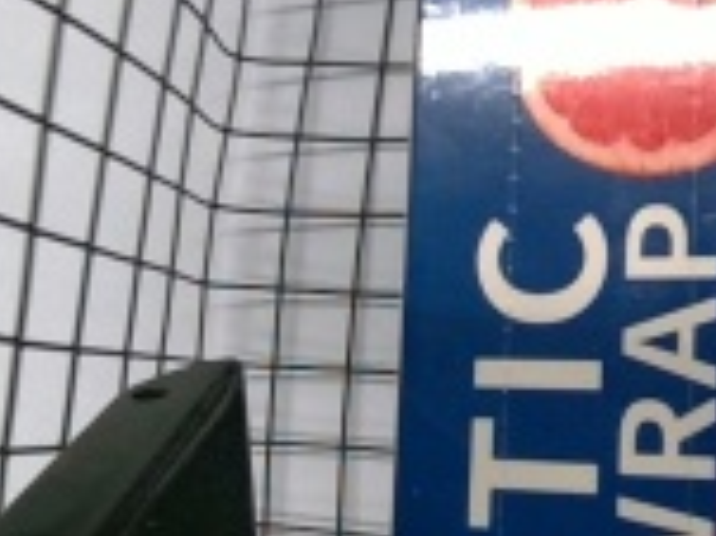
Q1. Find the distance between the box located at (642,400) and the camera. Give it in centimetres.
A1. 9.9

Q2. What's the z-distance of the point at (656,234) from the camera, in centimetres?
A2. 10.1

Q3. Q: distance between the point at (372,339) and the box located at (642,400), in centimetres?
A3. 8.2

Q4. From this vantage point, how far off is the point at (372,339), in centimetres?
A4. 17.7

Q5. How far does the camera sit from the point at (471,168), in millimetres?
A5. 110

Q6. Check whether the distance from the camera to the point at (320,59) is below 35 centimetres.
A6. Yep

